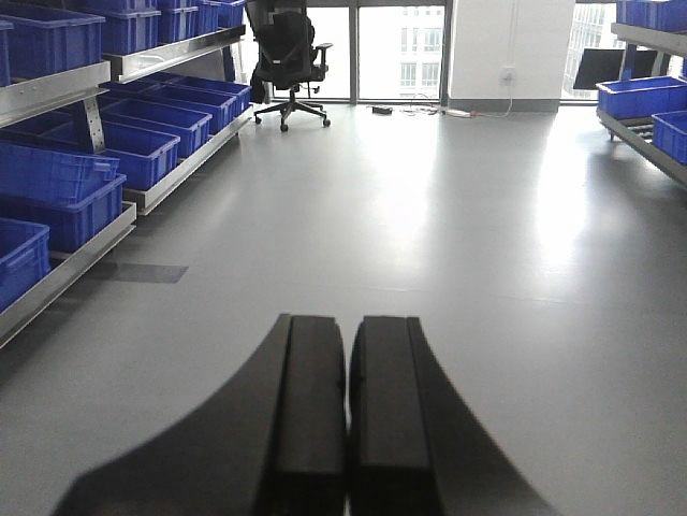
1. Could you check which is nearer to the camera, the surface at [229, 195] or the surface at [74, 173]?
the surface at [74, 173]
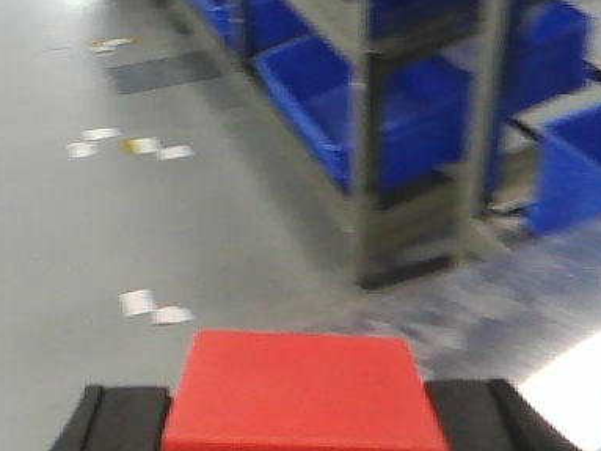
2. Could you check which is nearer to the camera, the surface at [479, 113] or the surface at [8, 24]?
the surface at [479, 113]
